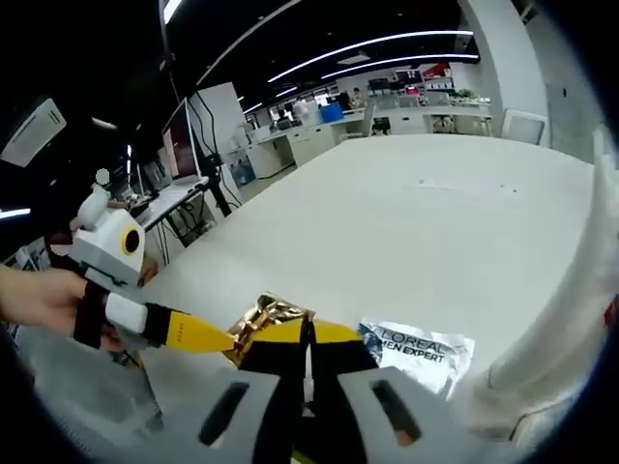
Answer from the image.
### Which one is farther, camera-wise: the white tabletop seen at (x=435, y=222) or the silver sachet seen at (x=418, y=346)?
The white tabletop

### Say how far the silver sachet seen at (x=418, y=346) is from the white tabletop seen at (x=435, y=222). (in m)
0.20 m

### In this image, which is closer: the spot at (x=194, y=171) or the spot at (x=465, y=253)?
The spot at (x=465, y=253)

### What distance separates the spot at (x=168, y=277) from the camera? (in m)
0.38 m

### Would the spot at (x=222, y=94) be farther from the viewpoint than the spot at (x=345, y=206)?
Yes

